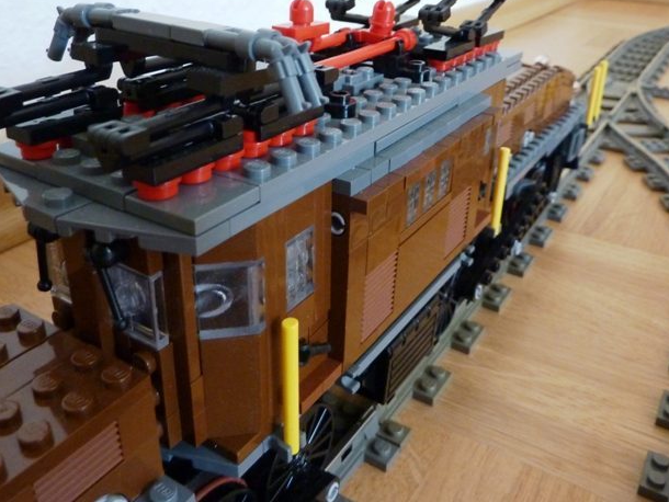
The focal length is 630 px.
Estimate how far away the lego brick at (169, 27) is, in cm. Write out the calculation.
Edge pixels: (112, 15), (227, 27)
Actual span ≈ 2.2 cm
Apparent span = √((227 − 112)² + (27 − 15)²) = 116 px
Distance from the camera = focal length × actual span / apparent span = 630 × 2.2 / 116 = 11.9 cm
